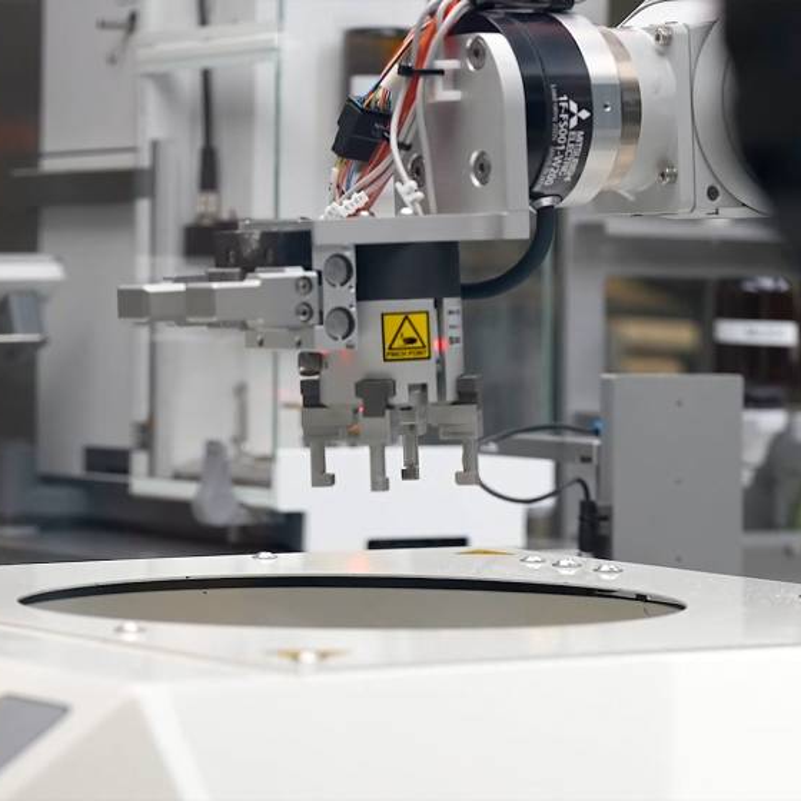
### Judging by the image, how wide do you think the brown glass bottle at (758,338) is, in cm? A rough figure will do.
6 cm.

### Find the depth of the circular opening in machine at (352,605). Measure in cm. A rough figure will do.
119 cm.

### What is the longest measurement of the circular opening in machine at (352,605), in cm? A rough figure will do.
27 cm.

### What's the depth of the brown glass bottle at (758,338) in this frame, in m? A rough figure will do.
2.13 m.

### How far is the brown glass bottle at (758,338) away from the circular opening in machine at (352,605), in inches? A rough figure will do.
39 in.

